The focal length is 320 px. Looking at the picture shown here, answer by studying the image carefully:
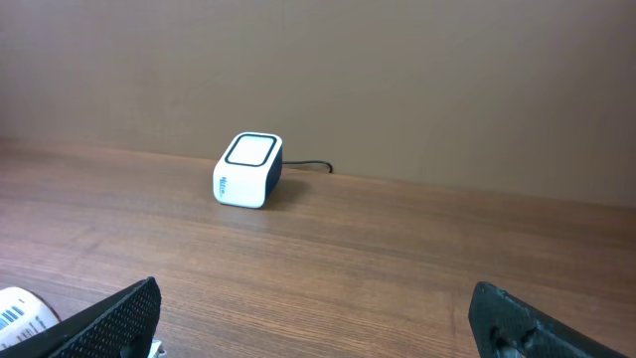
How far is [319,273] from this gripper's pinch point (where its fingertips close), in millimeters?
292

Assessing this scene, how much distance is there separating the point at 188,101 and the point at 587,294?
27.45 inches

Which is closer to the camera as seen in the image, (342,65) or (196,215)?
(196,215)

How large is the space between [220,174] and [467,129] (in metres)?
0.421

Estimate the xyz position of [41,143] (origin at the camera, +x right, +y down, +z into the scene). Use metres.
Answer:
(-0.654, -0.081, 0.761)

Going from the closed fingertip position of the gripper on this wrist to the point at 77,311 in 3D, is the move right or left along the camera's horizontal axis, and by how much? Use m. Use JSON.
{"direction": "left", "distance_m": 0.238}

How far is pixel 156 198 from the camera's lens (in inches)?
21.10

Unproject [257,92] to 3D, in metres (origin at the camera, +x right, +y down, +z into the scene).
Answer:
(-0.109, -0.161, 0.613)

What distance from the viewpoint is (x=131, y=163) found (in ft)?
2.188

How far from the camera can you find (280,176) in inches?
24.60

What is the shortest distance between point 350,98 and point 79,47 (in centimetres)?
57.2

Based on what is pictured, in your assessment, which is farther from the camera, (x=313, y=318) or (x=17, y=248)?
(x=17, y=248)

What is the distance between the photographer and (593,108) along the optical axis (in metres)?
0.498

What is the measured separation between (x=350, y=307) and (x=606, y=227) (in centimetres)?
43.6

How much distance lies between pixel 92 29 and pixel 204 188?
405 mm

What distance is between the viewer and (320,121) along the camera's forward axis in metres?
0.609

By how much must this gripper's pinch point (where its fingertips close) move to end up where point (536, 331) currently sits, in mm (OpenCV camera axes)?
(47, -2, -27)

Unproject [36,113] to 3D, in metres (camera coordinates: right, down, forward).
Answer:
(-0.663, -0.152, 0.759)

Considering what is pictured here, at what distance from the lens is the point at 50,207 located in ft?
1.651

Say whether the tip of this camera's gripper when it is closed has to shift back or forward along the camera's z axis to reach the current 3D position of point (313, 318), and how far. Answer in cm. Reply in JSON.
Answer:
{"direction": "forward", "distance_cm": 22.3}

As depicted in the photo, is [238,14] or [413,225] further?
[238,14]

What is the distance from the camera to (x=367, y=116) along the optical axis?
1.918ft

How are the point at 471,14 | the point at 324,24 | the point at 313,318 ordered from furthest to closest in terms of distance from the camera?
the point at 324,24 → the point at 471,14 → the point at 313,318

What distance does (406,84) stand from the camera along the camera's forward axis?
1.791ft

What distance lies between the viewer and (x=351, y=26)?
52.9 cm

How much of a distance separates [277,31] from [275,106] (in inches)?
5.23

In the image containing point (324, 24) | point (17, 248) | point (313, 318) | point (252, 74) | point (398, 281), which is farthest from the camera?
point (252, 74)
